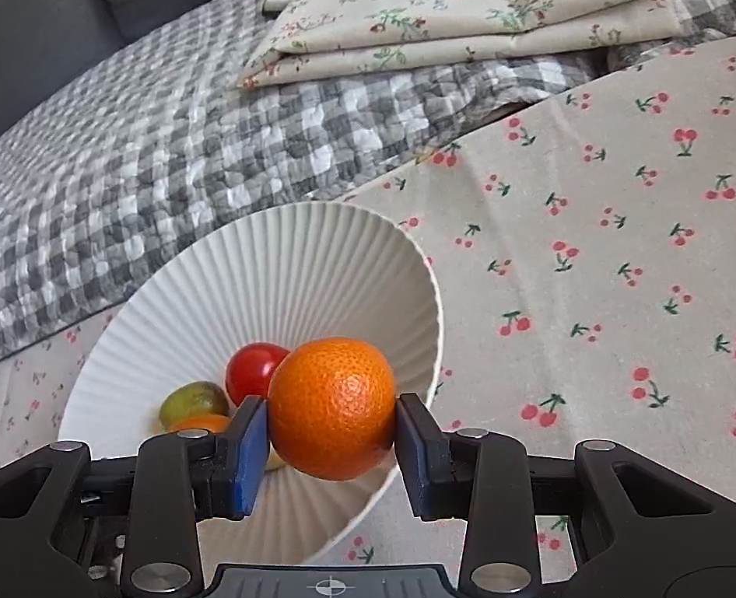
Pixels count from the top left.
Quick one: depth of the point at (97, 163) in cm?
43.9 centimetres

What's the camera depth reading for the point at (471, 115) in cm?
30.9 centimetres

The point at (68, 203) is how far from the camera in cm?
42.4 centimetres

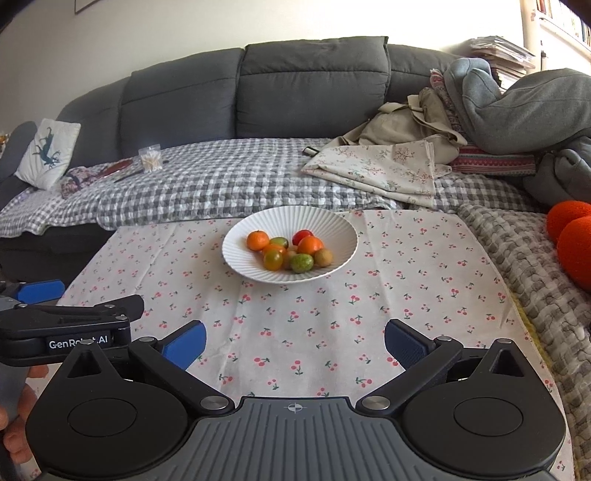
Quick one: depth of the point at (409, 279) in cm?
39.5 centimetres

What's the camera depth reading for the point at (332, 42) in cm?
83.9 centimetres

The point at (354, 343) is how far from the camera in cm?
31.2 centimetres

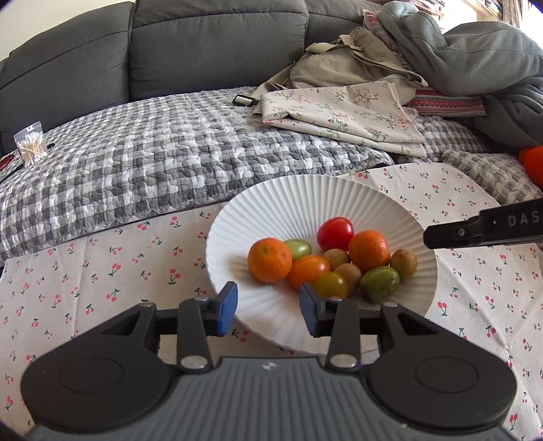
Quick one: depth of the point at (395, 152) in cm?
39.2 centimetres

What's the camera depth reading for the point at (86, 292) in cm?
21.1 centimetres

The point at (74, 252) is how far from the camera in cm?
25.0 centimetres

